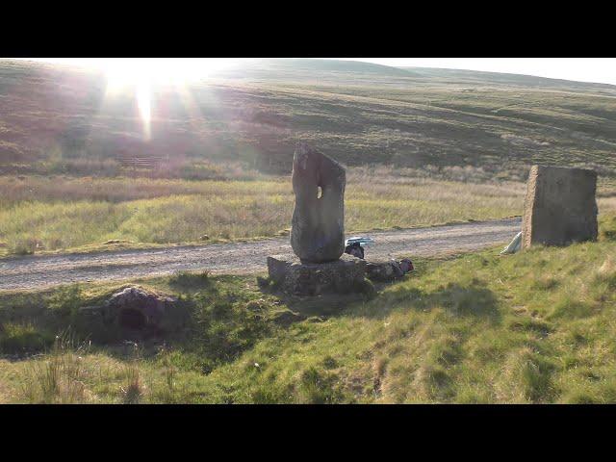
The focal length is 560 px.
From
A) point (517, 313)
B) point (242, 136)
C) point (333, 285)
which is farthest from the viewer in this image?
point (242, 136)

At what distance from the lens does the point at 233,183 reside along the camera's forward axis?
126ft

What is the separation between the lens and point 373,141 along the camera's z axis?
202 ft

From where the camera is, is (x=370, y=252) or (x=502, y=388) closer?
(x=502, y=388)

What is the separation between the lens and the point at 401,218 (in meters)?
25.8

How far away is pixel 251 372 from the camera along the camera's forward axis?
32.7 ft

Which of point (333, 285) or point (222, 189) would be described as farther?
point (222, 189)

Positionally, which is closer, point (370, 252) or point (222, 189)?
point (370, 252)

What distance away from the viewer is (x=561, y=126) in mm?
79875

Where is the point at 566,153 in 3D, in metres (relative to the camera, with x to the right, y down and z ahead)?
(29.32, -8.79, 63.00)

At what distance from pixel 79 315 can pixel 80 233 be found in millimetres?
9521

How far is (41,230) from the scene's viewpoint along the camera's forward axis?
68.0 ft

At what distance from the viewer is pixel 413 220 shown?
25.3 metres

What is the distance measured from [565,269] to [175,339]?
803 cm

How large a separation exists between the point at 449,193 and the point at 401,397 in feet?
98.9

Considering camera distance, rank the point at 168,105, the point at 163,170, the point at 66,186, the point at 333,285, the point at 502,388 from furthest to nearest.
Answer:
the point at 168,105 → the point at 163,170 → the point at 66,186 → the point at 333,285 → the point at 502,388

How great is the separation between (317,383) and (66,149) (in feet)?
153

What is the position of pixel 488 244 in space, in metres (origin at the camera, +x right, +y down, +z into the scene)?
(6.43, 0.50, 19.78)

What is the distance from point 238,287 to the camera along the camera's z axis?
14.6 m

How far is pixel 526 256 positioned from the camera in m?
13.0

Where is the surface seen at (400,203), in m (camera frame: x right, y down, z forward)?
(5.01, -1.48, 29.94)

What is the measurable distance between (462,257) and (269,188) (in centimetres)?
2014

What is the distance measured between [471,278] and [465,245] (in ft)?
23.5
